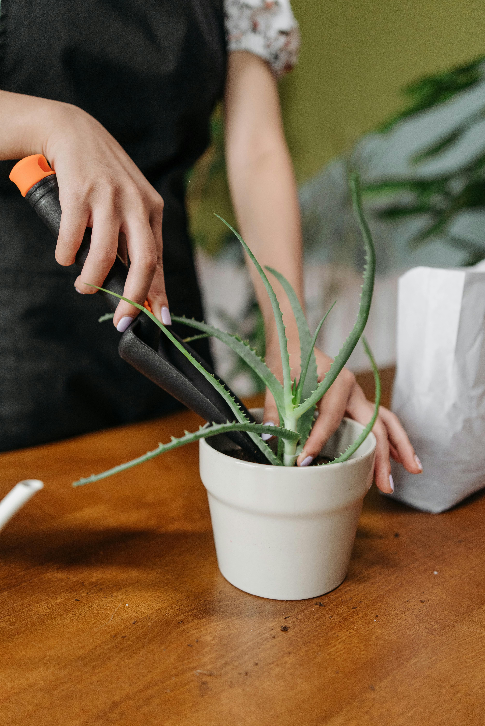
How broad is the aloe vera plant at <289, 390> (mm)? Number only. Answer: 224
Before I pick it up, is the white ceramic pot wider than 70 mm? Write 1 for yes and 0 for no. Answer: 1
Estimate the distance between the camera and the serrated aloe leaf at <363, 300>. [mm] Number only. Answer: 471
